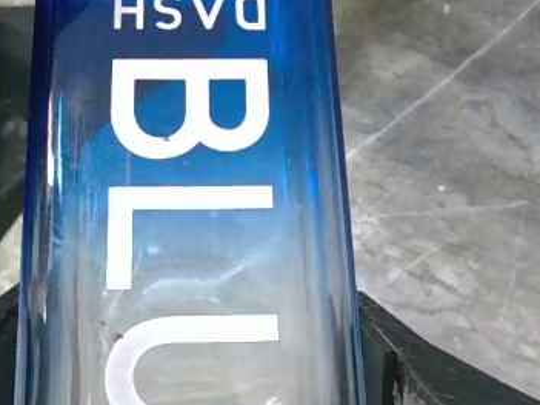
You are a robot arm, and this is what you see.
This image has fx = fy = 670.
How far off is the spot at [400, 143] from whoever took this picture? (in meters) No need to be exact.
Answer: Estimated at 0.40 m.
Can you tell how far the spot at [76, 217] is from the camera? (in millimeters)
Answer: That's 119 mm.
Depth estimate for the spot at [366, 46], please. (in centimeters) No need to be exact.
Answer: 42 cm from the camera.
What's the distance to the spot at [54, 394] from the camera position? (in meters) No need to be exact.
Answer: The camera is 0.11 m from the spot at [54, 394].
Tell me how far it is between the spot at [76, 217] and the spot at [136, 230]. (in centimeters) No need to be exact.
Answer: 1 cm or so.
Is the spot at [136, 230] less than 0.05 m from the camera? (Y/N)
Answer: N
